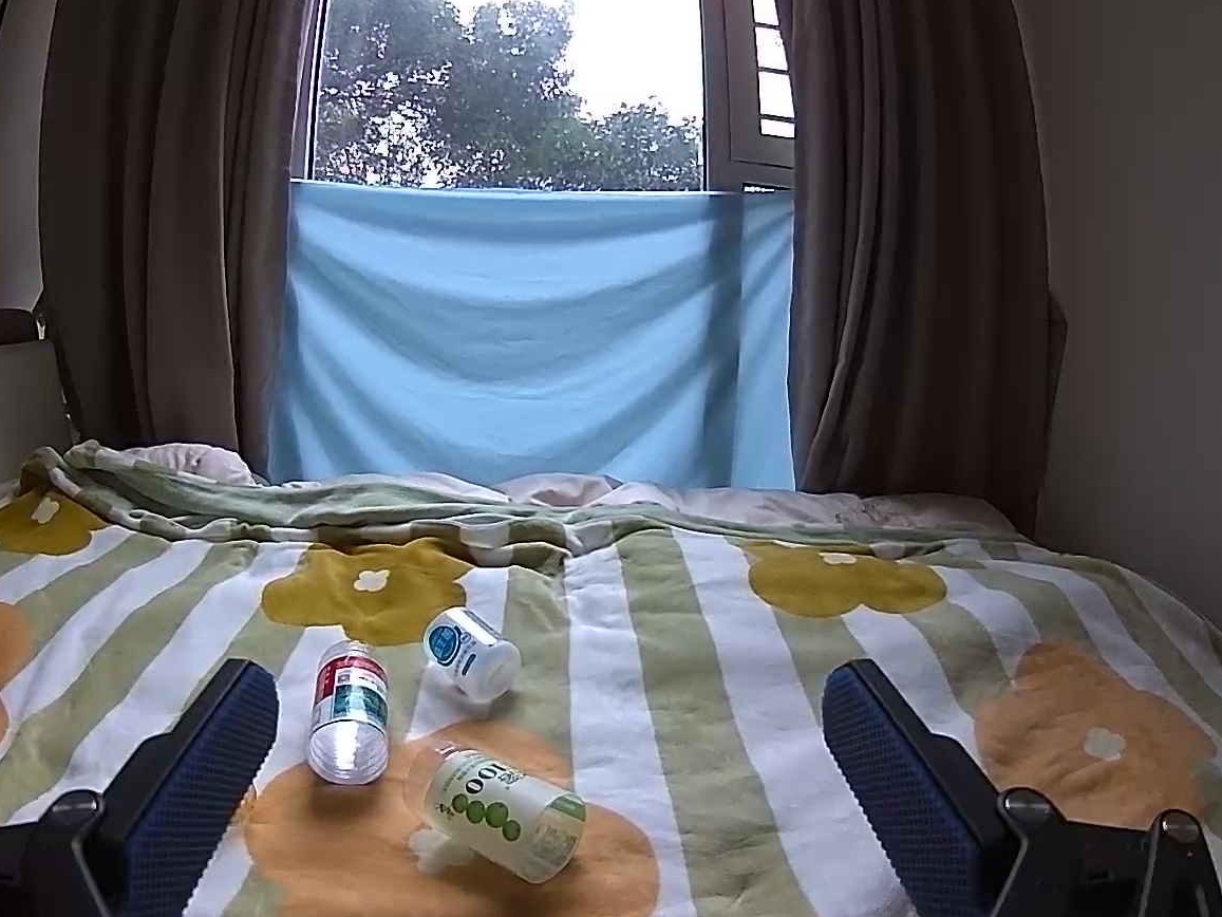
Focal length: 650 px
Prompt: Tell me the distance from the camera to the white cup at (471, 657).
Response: The depth is 530 millimetres.

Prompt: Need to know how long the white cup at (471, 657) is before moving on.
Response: 90 millimetres or so.

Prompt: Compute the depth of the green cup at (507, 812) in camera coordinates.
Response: It's roughly 331 millimetres from the lens.

